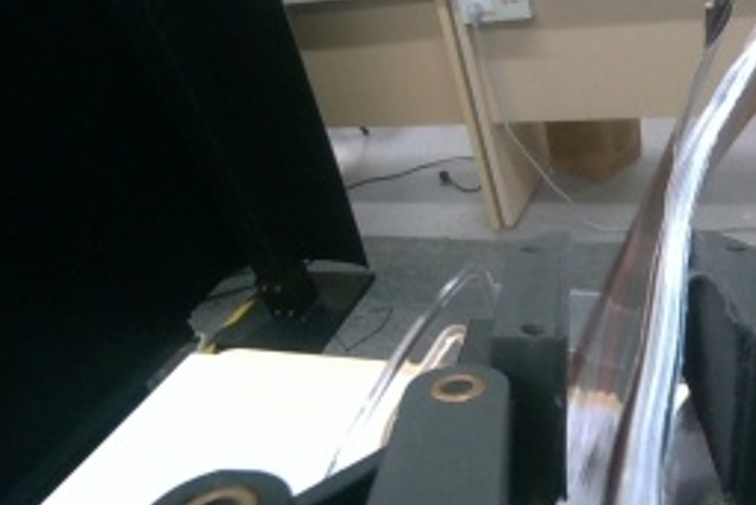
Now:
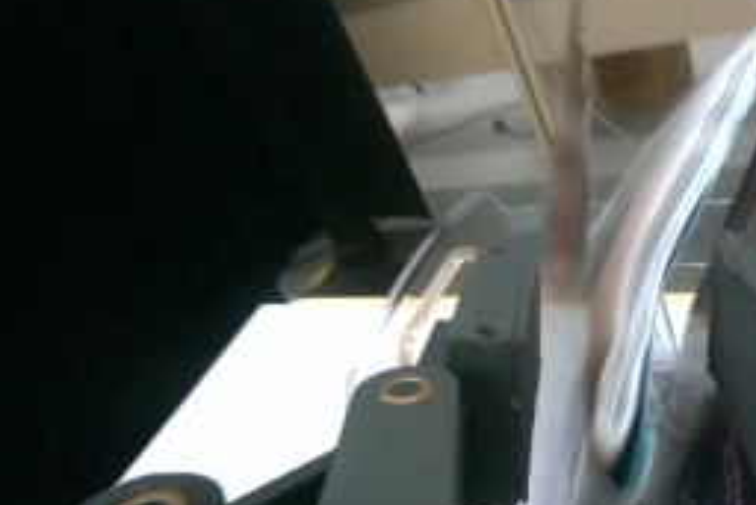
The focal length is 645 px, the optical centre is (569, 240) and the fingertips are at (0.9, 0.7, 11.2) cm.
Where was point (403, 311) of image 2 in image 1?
[400, 379]
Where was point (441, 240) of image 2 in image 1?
[436, 315]
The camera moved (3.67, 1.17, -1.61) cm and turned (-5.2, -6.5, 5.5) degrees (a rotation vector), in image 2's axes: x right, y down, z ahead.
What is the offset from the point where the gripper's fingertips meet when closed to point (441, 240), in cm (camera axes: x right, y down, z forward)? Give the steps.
In image 1: (436, 315)
Lens distortion: small
Without the rotation = (436, 315) rotated by (5.2, 6.5, -5.5) degrees = (516, 264)
Shift in x = 516 - 441 = 75 px
Pixels from centre = 516 - 569 = -53 px
Depth = (focal length * move right - pixels from centre * move ahead) / shift = (645 * 3.67 - (-53) * (-1.61)) / 75 = (2367.15 - 85.33) / 75 = 2281.82 / 75 = 30.4 cm
Right of the camera = (x - centre x) * depth / focal length = (441 - 569) * 30.4 / 645 = -6.0 cm
Down from the camera = (y - centre y) * depth / focal length = (240 - 240) * 30.4 / 645 = 0.0 cm
From the fingertips = (right, down, depth) - fingertips = (-6.0, 0.0, 30.4) - (0.9, 0.7, 11.2) = (-6.9, -0.7, 19.2) cm
Would closing now pinch that exact spot? no
